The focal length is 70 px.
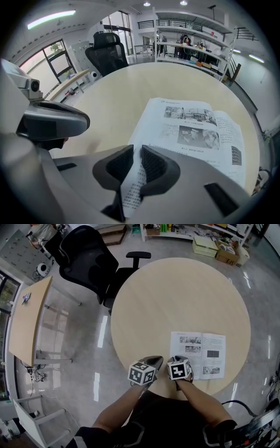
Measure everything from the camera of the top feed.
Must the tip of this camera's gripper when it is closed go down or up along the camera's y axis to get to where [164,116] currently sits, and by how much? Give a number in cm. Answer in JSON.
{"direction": "up", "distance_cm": 4.7}

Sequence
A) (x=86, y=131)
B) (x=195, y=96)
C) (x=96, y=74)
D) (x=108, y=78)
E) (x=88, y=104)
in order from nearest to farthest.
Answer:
(x=86, y=131)
(x=195, y=96)
(x=88, y=104)
(x=108, y=78)
(x=96, y=74)

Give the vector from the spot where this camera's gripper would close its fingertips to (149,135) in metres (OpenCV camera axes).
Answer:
(0.029, -0.010, 0.018)

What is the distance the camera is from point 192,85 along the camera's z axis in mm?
221

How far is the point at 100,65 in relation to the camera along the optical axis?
560 mm

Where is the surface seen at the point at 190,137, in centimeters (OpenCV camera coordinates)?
(10.1, 4.6, 10.3)

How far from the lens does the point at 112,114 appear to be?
17.4cm

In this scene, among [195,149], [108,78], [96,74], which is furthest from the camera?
[96,74]

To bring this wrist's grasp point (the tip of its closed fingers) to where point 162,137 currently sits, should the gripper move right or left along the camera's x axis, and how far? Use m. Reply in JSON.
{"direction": "right", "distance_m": 0.053}

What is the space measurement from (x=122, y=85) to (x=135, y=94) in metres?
0.10

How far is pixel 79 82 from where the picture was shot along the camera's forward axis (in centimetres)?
243.5

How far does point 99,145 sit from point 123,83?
0.840 ft

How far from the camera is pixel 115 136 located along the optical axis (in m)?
0.13

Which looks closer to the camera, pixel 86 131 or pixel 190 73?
pixel 86 131

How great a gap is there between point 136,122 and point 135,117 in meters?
0.02

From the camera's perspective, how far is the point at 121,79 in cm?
31.6

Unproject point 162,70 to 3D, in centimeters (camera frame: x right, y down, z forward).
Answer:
(15.0, -26.5, 34.8)

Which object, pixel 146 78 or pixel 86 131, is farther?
pixel 146 78

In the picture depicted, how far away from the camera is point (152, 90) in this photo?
0.22 meters

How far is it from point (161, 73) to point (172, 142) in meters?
0.34

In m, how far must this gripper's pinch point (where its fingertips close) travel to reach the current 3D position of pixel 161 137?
0.05

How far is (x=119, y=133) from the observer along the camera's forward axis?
0.14 metres

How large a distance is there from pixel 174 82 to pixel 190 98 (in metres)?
0.10

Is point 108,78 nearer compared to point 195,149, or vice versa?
point 195,149

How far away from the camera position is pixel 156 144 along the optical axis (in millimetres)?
111

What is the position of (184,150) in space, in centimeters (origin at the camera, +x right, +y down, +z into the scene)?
(8.3, 6.7, 9.6)

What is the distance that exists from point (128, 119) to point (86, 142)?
0.12 meters
